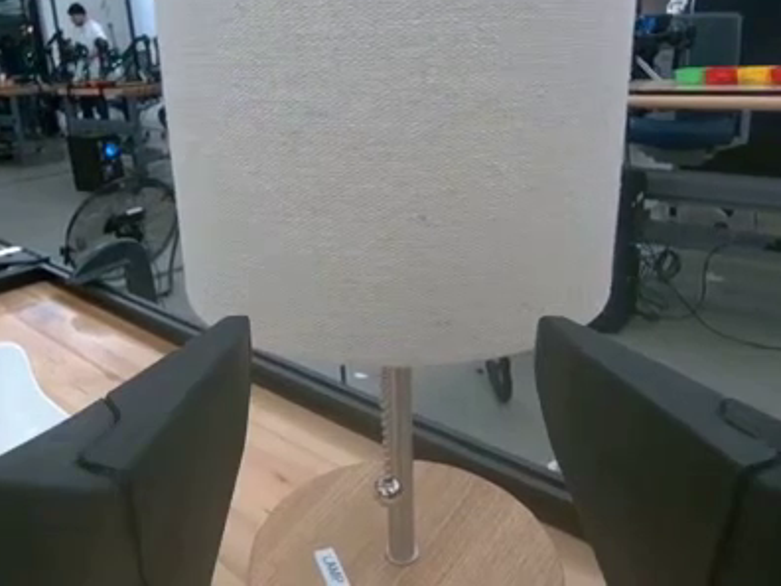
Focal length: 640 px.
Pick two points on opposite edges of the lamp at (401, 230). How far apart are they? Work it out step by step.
True span ≈ 13.4 cm
Endpoints: (182, 230), (612, 230)
Span in pixels = 612 − 182 = 430 px
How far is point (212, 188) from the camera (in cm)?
19.7
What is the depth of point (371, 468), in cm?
35.6
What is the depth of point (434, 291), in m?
0.190
